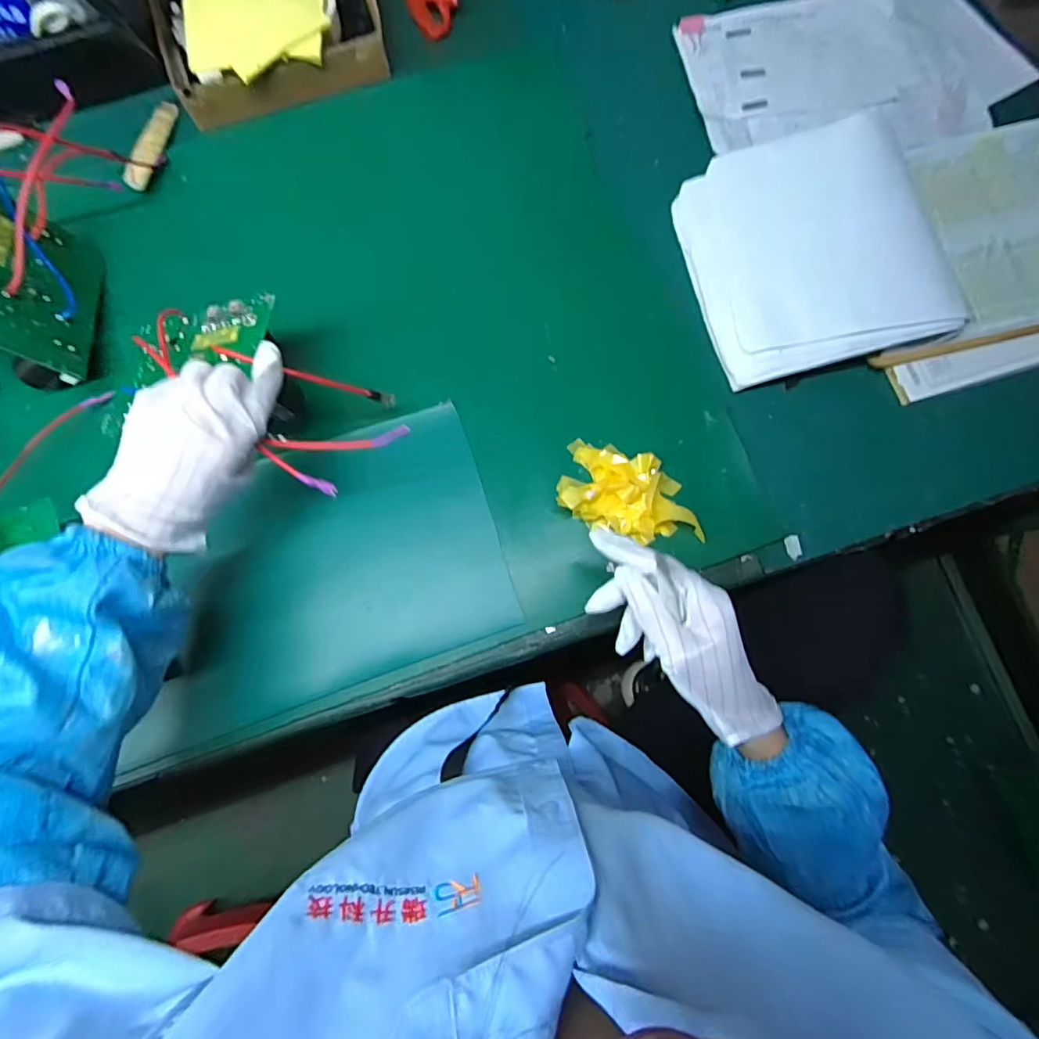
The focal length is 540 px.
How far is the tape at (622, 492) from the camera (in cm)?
46.9
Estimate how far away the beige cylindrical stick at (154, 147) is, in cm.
55.3
